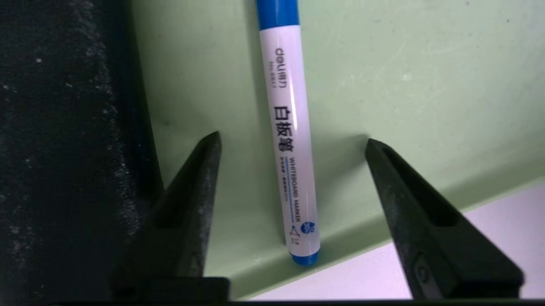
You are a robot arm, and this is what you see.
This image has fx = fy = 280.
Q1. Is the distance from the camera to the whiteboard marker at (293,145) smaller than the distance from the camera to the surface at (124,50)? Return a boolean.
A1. false

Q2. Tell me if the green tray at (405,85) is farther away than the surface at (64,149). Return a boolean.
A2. true

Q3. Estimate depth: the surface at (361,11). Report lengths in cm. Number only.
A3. 10.2

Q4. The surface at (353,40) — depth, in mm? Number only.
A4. 106

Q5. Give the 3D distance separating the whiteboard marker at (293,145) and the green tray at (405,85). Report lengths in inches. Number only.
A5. 2.2

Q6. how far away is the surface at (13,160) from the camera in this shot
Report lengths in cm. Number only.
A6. 7.5

